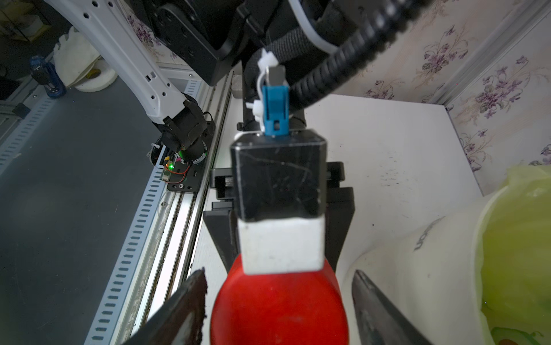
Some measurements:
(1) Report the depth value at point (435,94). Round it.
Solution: 26 inches.
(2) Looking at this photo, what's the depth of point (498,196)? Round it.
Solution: 6 inches.
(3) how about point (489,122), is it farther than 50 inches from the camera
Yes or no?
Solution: No.
